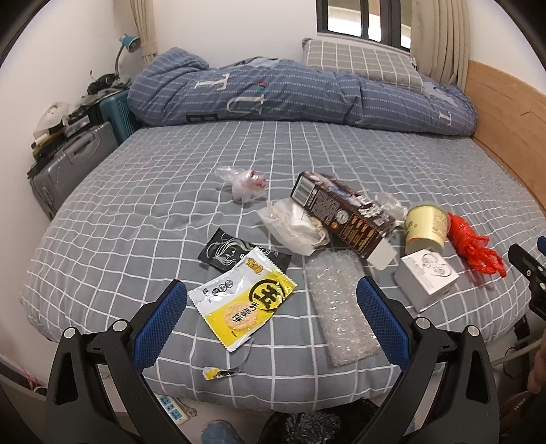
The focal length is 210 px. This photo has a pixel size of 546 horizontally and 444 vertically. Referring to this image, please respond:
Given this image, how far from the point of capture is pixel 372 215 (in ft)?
0.882

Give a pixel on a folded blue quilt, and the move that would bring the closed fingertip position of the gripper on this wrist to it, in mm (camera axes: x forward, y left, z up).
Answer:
[273, 92], offset (557, -9, 536)

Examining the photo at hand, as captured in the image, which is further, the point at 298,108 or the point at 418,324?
the point at 298,108

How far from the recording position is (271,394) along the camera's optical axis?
17.7cm

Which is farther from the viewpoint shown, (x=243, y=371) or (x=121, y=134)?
(x=121, y=134)

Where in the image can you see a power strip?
[172,408]

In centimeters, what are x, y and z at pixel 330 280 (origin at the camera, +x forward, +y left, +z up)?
(26.5, -7.8, -7.4)

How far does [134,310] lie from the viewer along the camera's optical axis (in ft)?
0.747

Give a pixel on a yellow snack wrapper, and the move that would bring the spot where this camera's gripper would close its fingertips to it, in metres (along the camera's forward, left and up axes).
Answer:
[241, 302], offset (0.104, 0.035, -0.058)

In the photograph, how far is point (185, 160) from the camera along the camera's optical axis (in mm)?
551

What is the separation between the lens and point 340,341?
20.2 centimetres

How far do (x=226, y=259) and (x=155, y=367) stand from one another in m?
0.180

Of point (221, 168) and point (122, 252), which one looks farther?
point (221, 168)

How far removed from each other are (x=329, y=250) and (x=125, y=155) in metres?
0.785

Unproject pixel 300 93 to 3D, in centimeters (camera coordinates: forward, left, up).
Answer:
(67.7, -10.9, 49.2)

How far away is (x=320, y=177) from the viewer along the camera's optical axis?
32.0 cm

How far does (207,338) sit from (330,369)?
0.466 ft

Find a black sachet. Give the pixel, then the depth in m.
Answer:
[232, 253], 0.288 m

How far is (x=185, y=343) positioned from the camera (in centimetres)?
20.3

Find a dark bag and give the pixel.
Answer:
(307,427)

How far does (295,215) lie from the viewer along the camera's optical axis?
1.020ft

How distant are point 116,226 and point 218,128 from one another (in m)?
0.566

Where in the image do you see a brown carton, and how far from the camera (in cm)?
(345, 219), 26.9 cm
